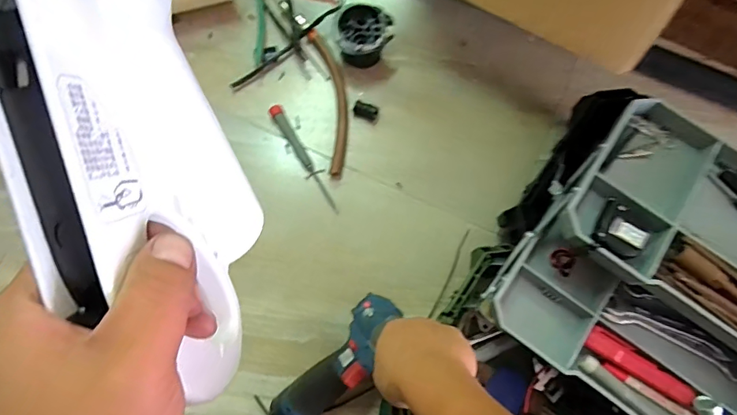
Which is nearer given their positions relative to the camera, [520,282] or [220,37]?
[520,282]

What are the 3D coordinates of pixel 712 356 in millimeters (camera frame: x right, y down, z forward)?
(363, 157, 469)

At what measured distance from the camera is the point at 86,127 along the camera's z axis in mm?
156

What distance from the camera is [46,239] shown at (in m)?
0.16

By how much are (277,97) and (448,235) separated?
0.32 metres

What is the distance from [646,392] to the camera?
45.0cm

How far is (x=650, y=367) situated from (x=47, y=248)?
19.63 inches

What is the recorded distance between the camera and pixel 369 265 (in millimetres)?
618

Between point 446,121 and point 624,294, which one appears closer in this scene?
point 624,294

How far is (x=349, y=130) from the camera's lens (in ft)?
2.11

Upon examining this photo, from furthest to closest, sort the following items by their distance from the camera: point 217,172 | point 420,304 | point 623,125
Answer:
point 420,304, point 623,125, point 217,172

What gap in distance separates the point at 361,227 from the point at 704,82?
0.55m

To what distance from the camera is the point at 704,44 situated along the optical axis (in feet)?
2.19

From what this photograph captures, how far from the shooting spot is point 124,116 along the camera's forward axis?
0.592 ft

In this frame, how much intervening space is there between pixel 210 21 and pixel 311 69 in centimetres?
17.5

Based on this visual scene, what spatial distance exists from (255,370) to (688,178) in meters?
0.54

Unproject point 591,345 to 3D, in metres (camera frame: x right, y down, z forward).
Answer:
(0.223, 0.138, 0.448)

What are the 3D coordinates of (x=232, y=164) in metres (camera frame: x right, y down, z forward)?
(-0.076, -0.024, 0.254)

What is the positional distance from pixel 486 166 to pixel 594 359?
287 mm

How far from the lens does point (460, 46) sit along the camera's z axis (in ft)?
2.24

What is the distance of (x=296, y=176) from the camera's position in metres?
0.63

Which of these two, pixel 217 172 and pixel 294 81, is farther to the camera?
pixel 294 81

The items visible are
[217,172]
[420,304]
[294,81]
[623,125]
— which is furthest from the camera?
[294,81]
